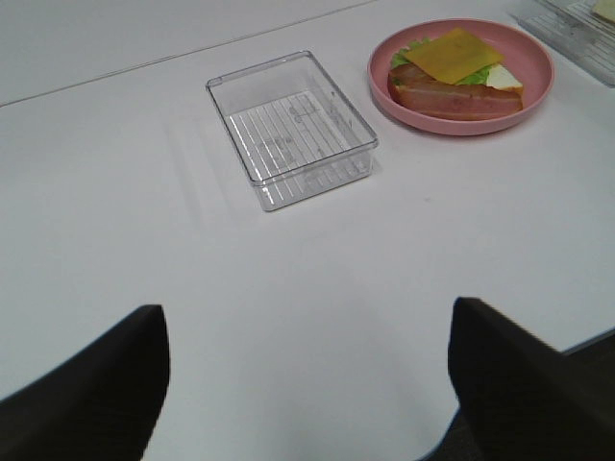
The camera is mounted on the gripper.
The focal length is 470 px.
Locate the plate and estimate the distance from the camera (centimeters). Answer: (538, 58), 56.0 cm
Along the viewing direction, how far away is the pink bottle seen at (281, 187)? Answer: I don't see a pink bottle.
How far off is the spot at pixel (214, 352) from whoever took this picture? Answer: Estimated at 38.3 cm.
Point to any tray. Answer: (291, 143)
